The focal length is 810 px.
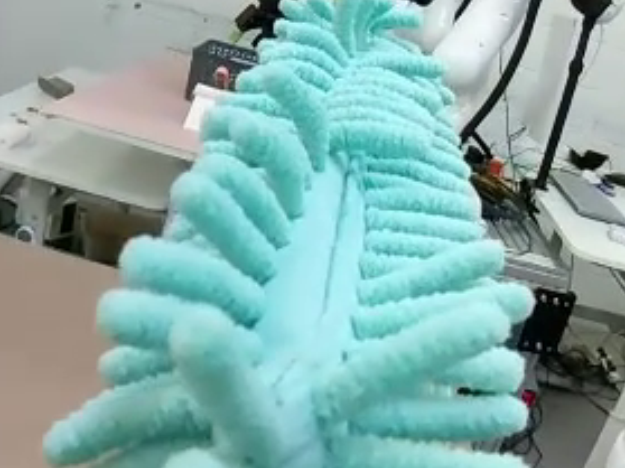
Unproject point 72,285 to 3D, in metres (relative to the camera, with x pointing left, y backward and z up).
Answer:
(0.209, -0.690, -0.047)

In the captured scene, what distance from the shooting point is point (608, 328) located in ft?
11.576

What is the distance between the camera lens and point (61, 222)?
7.988 feet

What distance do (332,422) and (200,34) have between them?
3.244 metres

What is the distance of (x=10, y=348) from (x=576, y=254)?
4.463ft

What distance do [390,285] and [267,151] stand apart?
0.102ft

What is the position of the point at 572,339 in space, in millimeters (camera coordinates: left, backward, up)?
(-1103, -3311, -451)

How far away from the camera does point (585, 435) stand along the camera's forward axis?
8.446ft

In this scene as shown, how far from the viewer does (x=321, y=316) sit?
0.109 metres

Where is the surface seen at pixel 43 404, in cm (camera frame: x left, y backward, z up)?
(17.9, -51.8, -11.7)

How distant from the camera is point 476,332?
3.88 inches

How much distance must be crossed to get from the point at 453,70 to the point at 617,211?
0.764 metres

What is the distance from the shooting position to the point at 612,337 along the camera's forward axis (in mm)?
3441

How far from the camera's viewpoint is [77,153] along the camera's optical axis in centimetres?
182.6

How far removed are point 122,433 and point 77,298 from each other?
59.9cm

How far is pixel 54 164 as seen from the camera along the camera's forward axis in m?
1.729

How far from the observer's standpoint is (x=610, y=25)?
3203 mm

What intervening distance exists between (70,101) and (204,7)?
1524 mm
